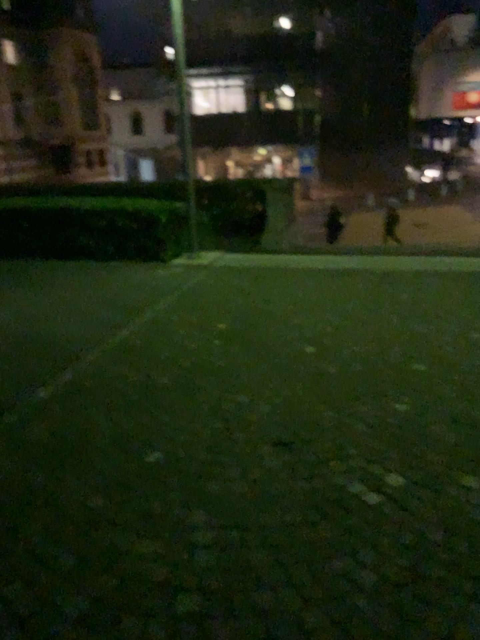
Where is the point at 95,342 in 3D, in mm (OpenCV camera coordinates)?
(-1088, 223, 4102)

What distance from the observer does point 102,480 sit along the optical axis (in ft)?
7.98

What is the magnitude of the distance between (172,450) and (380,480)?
98cm

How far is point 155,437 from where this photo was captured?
2.77m

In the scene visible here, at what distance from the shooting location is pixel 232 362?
3.69 meters

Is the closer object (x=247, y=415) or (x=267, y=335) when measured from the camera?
(x=247, y=415)

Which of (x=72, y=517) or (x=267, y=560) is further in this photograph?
(x=72, y=517)

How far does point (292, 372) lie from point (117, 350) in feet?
4.30

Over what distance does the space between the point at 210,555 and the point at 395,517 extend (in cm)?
75

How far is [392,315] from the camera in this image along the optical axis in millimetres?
4590

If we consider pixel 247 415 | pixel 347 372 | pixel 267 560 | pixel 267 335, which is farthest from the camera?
pixel 267 335

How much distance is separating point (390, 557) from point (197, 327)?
2693mm

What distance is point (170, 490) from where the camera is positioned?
235 centimetres

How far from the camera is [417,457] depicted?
253 centimetres

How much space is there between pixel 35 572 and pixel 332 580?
1.04m

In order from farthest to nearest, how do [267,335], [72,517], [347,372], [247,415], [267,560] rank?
[267,335], [347,372], [247,415], [72,517], [267,560]

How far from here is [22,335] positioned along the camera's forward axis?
14.1 ft

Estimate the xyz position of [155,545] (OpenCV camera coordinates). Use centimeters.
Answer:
(-31, 85, 199)

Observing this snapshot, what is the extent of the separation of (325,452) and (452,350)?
1.65 metres

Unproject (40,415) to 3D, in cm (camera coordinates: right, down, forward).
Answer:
(-112, 57, 306)

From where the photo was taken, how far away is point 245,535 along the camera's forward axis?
6.78ft

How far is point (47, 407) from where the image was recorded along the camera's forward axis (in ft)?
10.3

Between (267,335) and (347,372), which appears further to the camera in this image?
(267,335)
